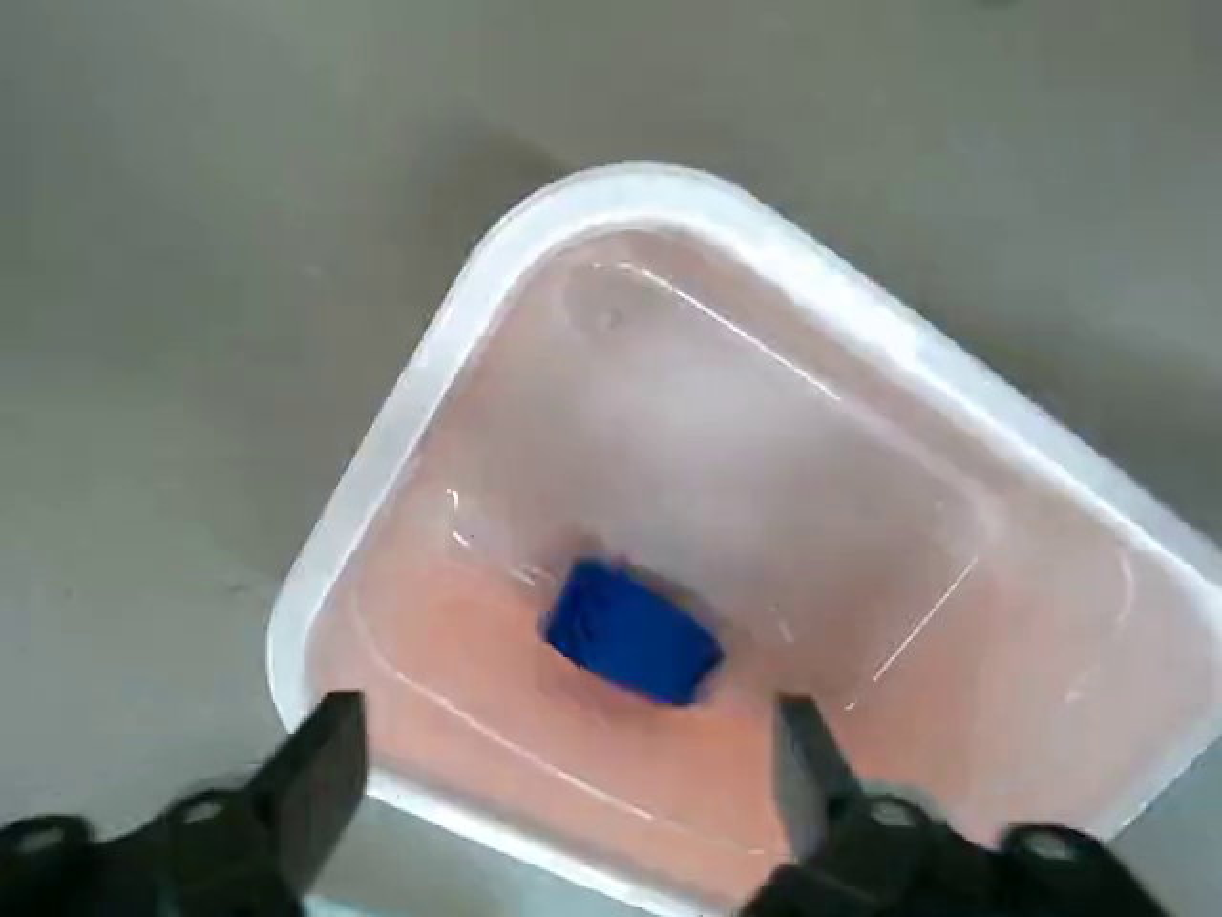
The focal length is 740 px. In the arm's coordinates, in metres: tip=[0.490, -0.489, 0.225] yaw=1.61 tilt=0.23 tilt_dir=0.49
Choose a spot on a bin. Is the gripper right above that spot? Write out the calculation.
Bin: at (652, 381)
Going straight down, the gripper lands at: (558, 426)
Error right in the image ≈ 0.046 m
Error up in the image ≈ 0.021 m
Image right, in the arm's axes = (cos(yaw), sin(yaw)) = (cos(1.61), sin(1.61)) = (-0.039, 0.999)
Image up, in the arm's axes = (-sin(yaw), cos(yaw)) = (-0.999, -0.039)
Move = error right × image right + error up × image up = 0.046 × (-0.039, 0.999) + 0.021 × (-0.999, -0.039) = (-0.023, 0.045) m
Goal = tip + move = (0.490, -0.489) + (-0.023, 0.045) = (0.467, -0.444) m
Length of the move = √((-0.023)² + 0.045²) = 0.051 m
Lined up (within 0.02 m)? 0.051 ≥ 0.02, so no
